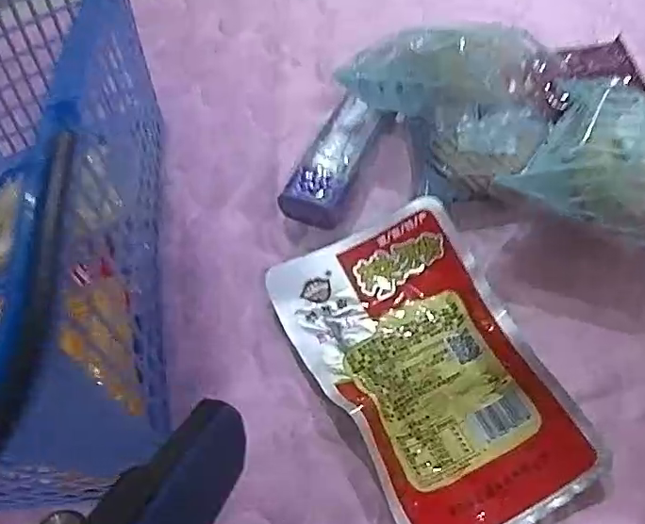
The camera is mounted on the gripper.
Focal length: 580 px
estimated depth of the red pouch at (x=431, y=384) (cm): 20.4
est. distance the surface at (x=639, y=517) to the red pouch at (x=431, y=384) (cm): 9.0
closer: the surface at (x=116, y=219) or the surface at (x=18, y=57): surface at (x=116, y=219)
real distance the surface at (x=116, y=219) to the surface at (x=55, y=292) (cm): 8.7
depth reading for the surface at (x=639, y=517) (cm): 16.5
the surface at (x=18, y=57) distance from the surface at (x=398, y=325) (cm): 25.4
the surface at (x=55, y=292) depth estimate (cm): 12.6
